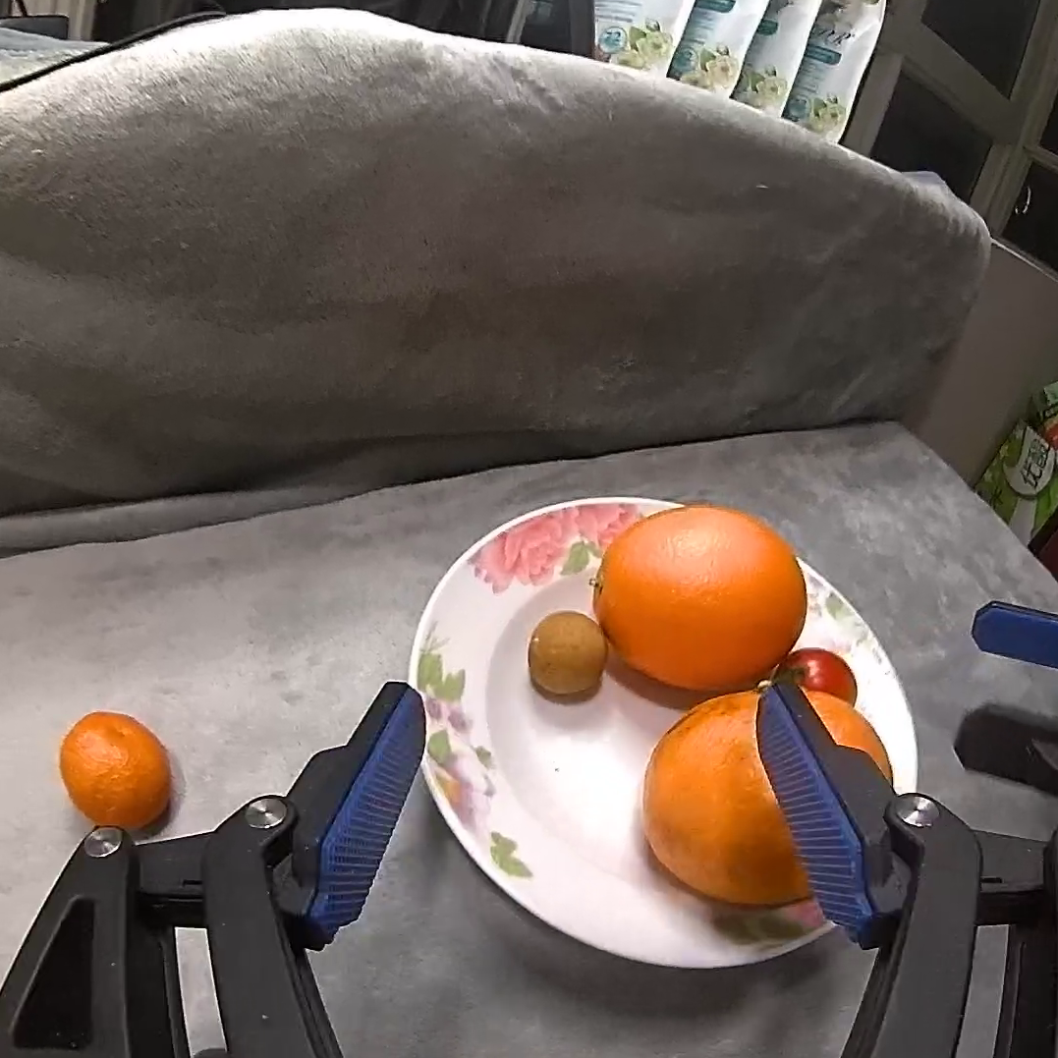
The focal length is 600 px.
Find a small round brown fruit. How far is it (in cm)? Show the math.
Position in the image: (567, 650)
Opposite edges: (567, 611), (567, 696)
Size in pixels = 696 - 611 = 85 px
Real size: about 2.8 cm
Distance from the camera = focal length * real size / size in pixels = 600 * 2.8 / 85 = 19.8 cm
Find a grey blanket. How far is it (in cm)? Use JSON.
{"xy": [338, 250], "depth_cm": 17.6}
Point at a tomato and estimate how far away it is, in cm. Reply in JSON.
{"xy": [812, 668], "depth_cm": 19.7}
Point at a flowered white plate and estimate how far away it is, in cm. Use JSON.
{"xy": [534, 779], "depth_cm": 17.6}
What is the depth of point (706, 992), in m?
0.140
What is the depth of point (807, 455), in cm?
37.5
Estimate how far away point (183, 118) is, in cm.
11.9
